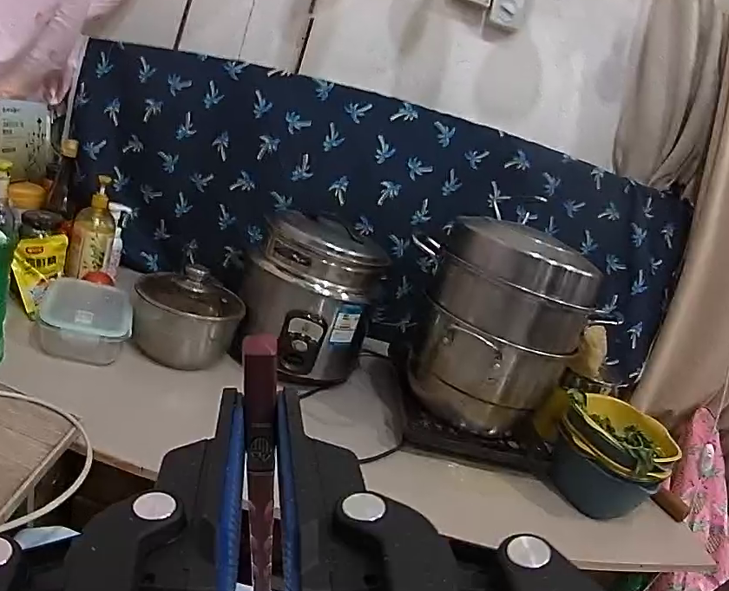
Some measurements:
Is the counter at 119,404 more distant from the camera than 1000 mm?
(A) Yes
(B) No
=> B
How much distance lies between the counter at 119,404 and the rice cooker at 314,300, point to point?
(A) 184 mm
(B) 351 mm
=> B
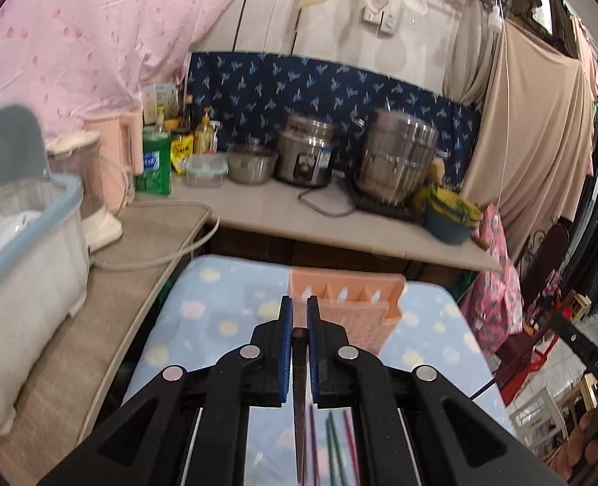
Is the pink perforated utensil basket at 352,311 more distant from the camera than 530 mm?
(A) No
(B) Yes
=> A
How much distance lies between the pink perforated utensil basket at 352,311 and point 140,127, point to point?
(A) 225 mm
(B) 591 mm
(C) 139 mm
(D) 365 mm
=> B
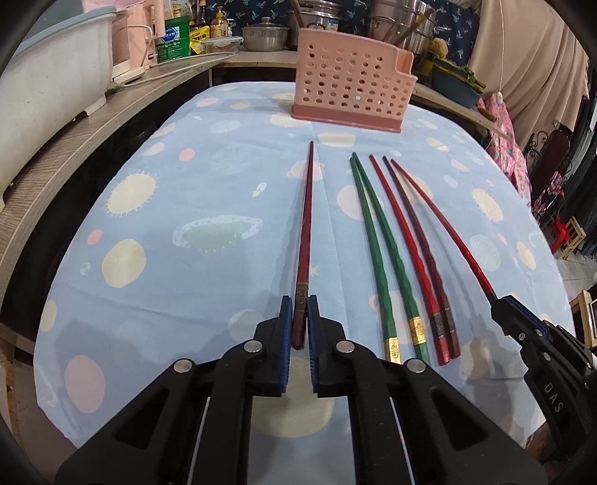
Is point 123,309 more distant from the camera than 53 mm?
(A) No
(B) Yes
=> B
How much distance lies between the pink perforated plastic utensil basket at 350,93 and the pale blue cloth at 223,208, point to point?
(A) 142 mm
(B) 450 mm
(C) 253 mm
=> C
